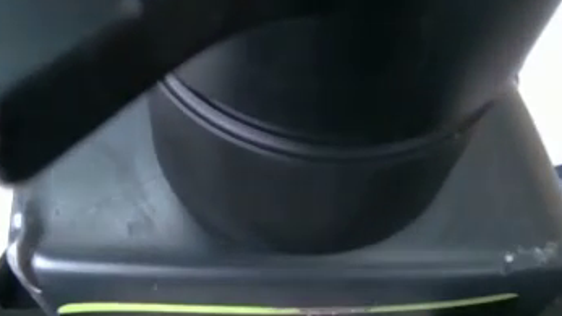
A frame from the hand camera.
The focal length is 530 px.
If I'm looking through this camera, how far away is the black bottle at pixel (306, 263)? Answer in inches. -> That's 2.4 inches.
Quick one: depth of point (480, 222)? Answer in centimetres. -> The camera is 6.6 centimetres from point (480, 222).
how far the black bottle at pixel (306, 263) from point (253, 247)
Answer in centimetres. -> The distance is about 0.6 centimetres.
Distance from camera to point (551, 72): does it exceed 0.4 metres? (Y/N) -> N.
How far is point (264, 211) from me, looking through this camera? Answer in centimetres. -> Looks like 5.5 centimetres.
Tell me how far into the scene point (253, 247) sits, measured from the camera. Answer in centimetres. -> 6.0 centimetres from the camera.
